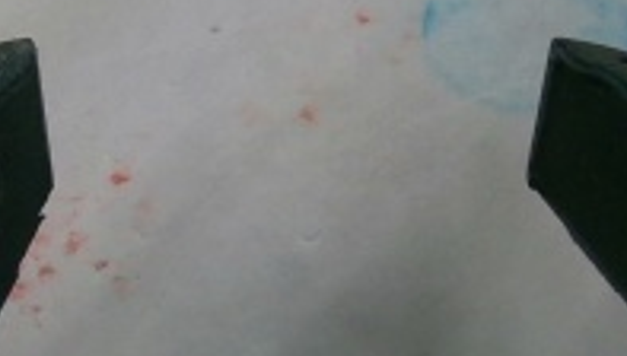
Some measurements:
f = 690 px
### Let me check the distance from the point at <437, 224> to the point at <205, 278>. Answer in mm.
Somewhere around 48 mm.

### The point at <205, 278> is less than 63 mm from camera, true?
No

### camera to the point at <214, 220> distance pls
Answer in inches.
I'd estimate 5.8 in.

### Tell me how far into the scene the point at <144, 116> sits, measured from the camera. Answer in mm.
The point at <144, 116> sits about 165 mm away.

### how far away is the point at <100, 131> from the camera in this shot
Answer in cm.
About 16.5 cm from the camera.

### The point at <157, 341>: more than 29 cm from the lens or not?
No

